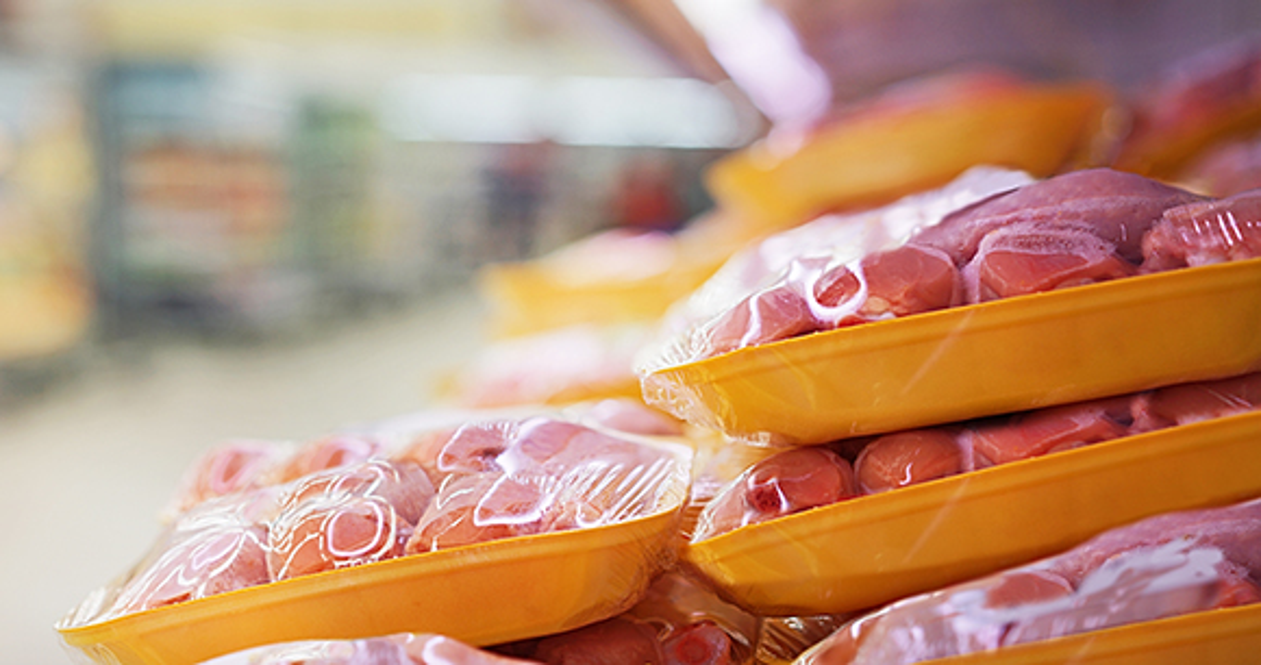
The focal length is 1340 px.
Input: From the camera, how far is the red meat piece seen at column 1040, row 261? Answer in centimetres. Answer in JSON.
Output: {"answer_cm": 39.2}
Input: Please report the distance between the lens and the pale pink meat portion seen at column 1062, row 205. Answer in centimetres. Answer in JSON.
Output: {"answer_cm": 40.9}
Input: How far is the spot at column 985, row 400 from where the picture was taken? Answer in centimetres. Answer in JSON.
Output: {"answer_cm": 39.7}
